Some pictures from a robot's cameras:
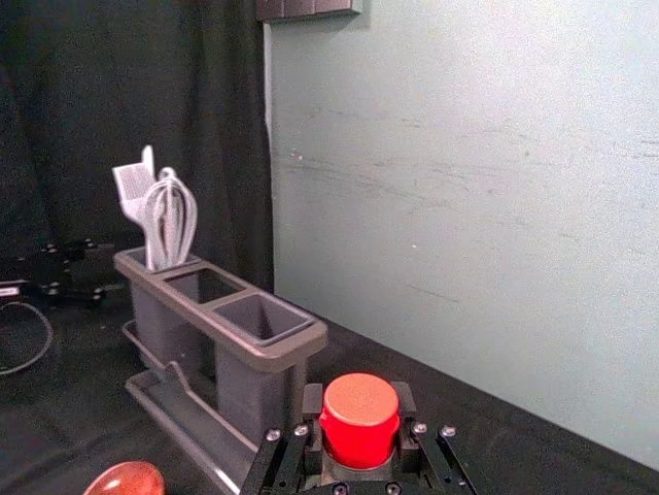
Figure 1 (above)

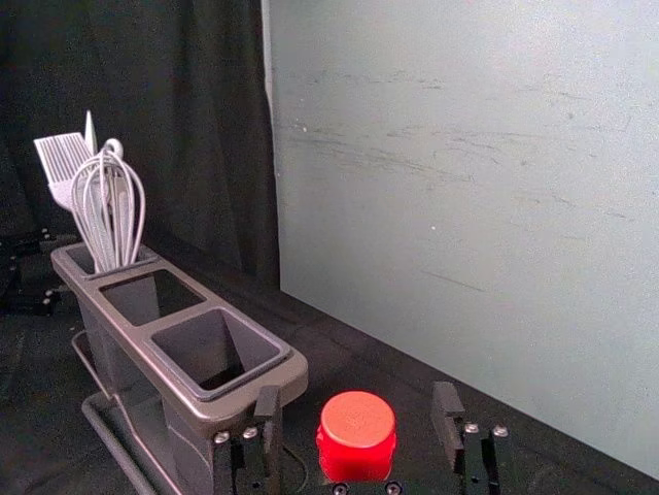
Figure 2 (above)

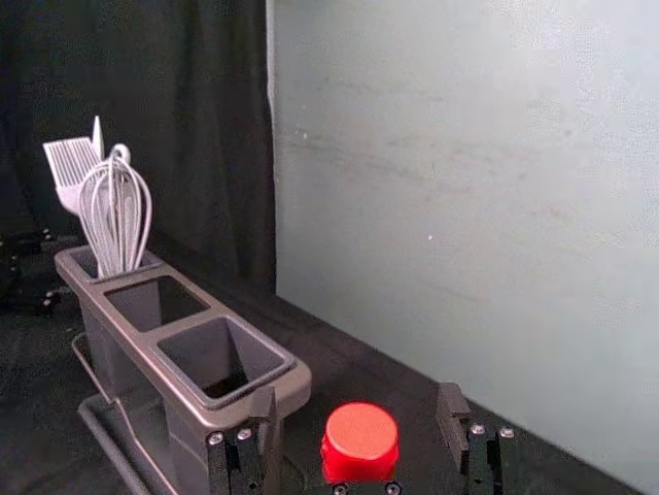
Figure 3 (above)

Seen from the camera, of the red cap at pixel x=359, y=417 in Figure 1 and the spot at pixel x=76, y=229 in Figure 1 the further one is the spot at pixel x=76, y=229 in Figure 1.
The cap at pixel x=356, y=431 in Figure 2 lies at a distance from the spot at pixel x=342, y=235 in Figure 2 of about 73.9 cm.
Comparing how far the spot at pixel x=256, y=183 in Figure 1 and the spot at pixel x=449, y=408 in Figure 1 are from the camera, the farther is the spot at pixel x=256, y=183 in Figure 1.
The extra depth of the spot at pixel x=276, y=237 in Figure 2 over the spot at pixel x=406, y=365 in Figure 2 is 55.9 cm.
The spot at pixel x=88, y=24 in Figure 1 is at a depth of 76.5 cm.
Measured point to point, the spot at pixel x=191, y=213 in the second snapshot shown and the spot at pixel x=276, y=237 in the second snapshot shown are 20.7 cm apart.
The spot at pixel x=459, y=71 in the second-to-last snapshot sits 61.9 cm from the camera.
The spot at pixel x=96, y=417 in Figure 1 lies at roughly 40.8 cm from the camera.
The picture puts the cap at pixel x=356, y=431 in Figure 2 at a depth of 15.3 cm.
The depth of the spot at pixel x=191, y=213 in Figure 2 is 94.1 cm.
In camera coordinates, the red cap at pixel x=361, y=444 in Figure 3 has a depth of 15.6 cm.
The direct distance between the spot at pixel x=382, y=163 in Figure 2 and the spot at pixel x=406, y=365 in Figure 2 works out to 43.1 cm.
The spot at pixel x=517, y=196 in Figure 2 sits 61.9 cm from the camera.
